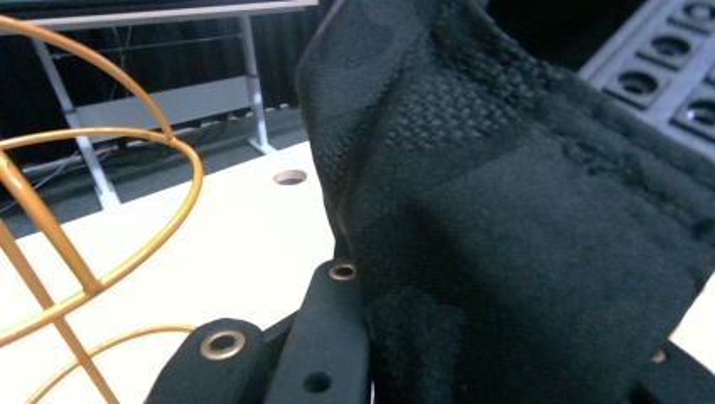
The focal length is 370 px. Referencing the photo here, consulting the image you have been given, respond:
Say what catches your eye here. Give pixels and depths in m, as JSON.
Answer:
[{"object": "fabric", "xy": [523, 211], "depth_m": 0.056}, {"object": "stand", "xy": [78, 260], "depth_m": 0.106}]

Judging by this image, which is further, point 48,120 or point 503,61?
point 48,120

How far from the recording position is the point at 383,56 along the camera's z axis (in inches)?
2.88

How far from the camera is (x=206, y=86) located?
1.690m

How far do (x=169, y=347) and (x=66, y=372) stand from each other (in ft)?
0.241

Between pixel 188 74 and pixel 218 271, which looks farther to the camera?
pixel 188 74

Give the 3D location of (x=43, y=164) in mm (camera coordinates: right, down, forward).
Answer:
(-1539, -188, 1774)

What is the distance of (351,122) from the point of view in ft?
0.249

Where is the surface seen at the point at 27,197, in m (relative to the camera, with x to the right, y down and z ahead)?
(-0.085, -0.001, 0.094)

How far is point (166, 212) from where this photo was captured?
464 mm

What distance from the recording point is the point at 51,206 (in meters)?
1.548

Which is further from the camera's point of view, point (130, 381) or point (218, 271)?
point (218, 271)

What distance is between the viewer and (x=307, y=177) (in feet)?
1.766

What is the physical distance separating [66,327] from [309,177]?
14.64 inches

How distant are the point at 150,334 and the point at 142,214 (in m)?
0.202

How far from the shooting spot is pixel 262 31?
2173 millimetres

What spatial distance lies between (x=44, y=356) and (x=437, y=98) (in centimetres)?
38.3

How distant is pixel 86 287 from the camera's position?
111 millimetres
